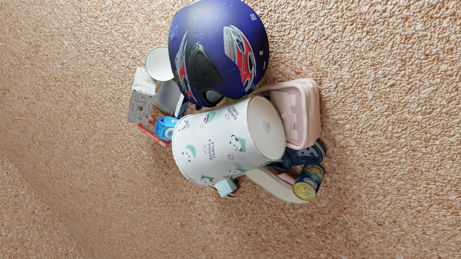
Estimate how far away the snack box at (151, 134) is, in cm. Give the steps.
Edge pixels: (137, 123), (169, 145)
True size ≈ 15.5 cm
Size in the image = √((169 - 137)² + (145 - 123)²) = 39 px
Focal length ≈ 330 px
Distance from the camera = focal length · true size / size in the image = 330 · 15.5 / 39 = 131.2 cm
